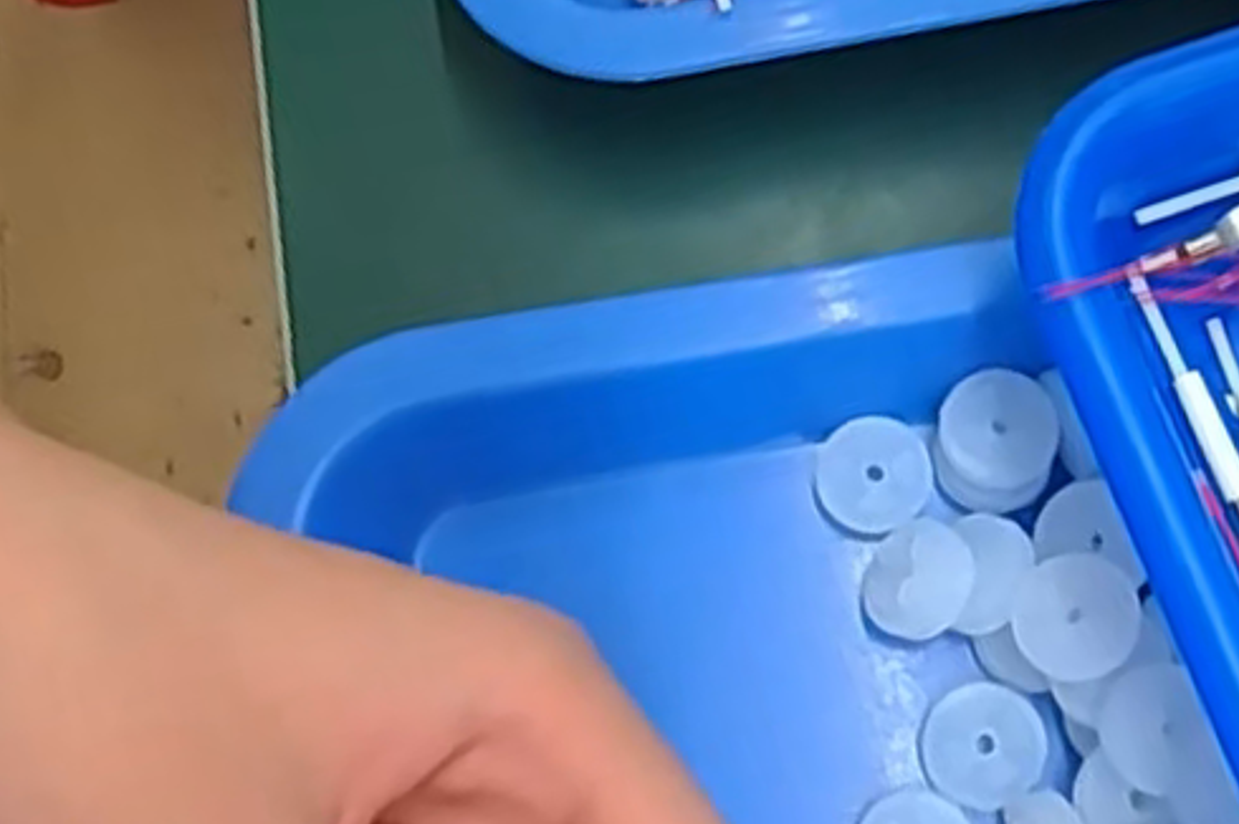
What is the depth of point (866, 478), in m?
0.267
